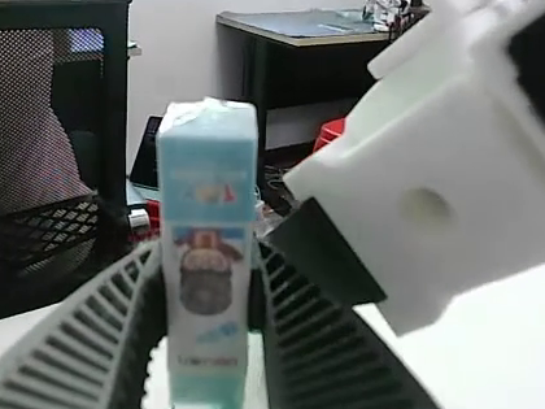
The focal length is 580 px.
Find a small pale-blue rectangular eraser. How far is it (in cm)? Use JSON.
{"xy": [208, 178], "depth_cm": 10.6}
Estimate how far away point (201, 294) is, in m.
0.115
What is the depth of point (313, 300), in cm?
10.6
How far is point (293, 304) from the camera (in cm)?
10.4
